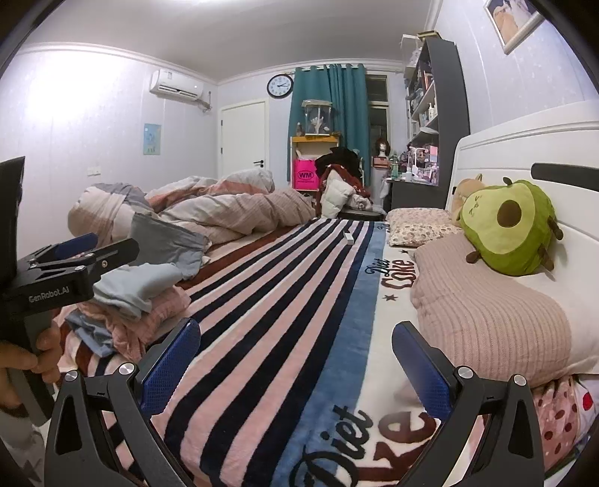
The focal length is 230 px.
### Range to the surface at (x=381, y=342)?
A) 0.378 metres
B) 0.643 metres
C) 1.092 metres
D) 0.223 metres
A) 0.378 metres

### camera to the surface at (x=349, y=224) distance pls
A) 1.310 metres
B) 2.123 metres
A) 1.310 metres

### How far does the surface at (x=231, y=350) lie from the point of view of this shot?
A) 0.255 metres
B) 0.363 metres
B) 0.363 metres

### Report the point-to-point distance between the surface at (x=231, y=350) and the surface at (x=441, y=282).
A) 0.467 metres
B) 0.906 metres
A) 0.467 metres

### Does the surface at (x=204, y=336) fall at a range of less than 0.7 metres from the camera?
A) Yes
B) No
A) Yes

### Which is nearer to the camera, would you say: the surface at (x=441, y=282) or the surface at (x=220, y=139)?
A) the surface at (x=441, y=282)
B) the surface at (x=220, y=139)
A) the surface at (x=441, y=282)

